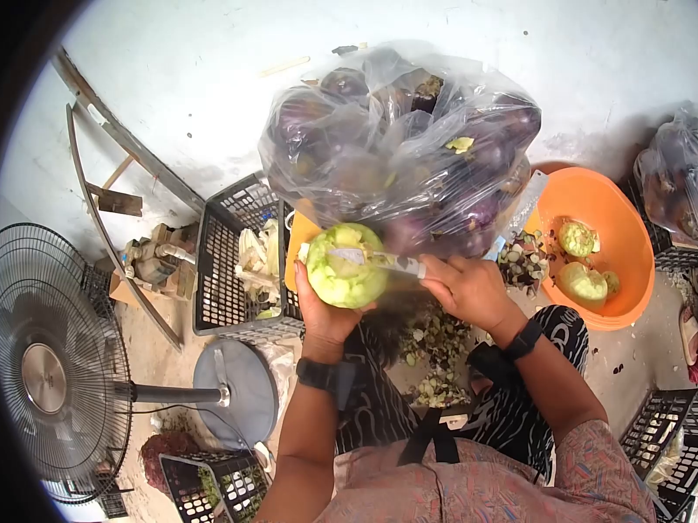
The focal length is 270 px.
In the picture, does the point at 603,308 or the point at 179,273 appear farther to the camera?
the point at 179,273

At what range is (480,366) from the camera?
0.309 meters

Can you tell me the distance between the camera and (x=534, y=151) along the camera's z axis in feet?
2.268

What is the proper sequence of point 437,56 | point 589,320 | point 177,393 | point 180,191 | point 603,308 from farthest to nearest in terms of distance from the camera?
point 180,191 → point 177,393 → point 603,308 → point 589,320 → point 437,56

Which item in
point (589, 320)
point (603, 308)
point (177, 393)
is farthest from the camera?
point (177, 393)

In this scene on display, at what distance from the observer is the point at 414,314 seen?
2.606 feet

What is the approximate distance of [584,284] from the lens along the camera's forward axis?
511mm

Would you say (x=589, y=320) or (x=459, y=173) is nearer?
(x=459, y=173)

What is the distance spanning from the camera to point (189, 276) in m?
1.038

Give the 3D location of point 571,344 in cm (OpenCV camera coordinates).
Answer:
(30.4, 11.6, 26.5)

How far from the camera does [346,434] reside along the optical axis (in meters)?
0.355

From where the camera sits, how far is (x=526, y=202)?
501mm

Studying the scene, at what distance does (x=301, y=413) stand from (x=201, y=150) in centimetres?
90.3

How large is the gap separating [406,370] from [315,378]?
0.494 m

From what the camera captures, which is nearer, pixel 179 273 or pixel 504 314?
pixel 504 314

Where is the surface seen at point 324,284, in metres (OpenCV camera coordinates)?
(-0.029, 0.027, 0.320)

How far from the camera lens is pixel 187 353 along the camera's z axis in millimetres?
960

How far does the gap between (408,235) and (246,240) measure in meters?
0.778

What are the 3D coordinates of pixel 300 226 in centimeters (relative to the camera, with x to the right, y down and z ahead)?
(-12.0, -8.5, 64.3)

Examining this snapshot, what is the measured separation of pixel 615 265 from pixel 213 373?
143.1cm

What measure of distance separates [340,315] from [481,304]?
0.611 feet

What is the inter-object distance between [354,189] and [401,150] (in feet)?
0.277

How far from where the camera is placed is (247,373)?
2.690 ft
